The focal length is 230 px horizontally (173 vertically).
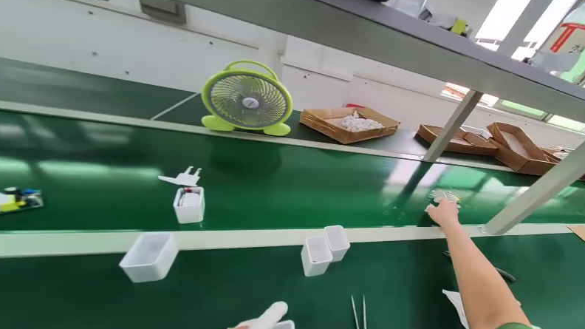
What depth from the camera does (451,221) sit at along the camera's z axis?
41.2cm

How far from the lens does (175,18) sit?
1782mm

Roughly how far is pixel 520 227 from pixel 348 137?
68.5 cm

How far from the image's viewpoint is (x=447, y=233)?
39.5cm

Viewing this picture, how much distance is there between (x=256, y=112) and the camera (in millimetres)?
781

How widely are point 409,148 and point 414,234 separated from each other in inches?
23.69

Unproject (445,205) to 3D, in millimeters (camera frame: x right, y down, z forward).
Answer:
(351, 135, 469)

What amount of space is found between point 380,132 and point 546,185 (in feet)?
2.182

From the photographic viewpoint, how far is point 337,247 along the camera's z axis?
14.62 inches

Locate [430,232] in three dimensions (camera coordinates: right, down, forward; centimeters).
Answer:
(28.2, 19.6, 42.6)

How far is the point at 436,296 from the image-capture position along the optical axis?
1.062 ft

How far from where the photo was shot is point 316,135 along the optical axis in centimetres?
92.7

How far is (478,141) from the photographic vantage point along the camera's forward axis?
1.034 m

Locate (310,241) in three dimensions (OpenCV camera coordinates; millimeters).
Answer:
(30, 163, 389)

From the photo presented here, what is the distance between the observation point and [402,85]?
5.866 feet

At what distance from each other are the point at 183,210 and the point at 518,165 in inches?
49.92
